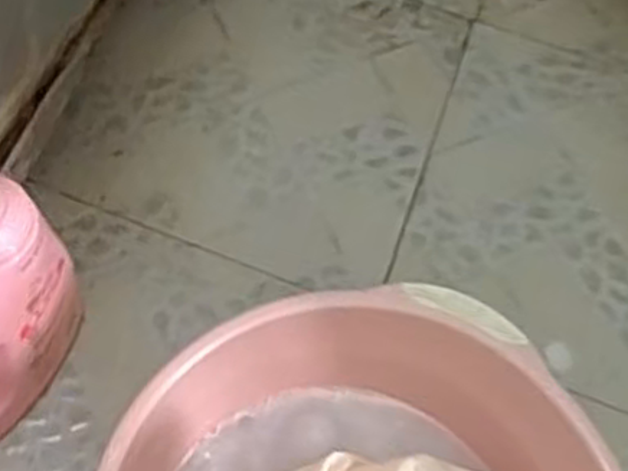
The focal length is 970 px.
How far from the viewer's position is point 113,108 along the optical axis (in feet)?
2.617

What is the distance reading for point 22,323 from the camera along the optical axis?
1.941 ft

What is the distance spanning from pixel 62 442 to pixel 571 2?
0.604 m

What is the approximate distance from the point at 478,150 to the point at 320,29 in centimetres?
17.7

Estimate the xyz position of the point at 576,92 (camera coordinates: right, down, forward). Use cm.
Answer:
(22.3, -12.5, 86.9)

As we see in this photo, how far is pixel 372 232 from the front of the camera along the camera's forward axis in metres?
0.785

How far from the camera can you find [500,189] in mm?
820

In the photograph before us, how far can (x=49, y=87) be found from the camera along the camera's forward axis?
698mm

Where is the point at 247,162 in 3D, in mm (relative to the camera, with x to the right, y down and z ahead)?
(-58, -61, 797)

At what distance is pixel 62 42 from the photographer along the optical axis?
0.692m

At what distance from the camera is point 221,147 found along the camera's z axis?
802mm

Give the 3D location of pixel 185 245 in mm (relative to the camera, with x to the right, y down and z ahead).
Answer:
(-104, 7, 760)

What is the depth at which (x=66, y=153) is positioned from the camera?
0.770m

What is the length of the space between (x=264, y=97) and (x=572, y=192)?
0.266 metres

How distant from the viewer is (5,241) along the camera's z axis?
20.77 inches
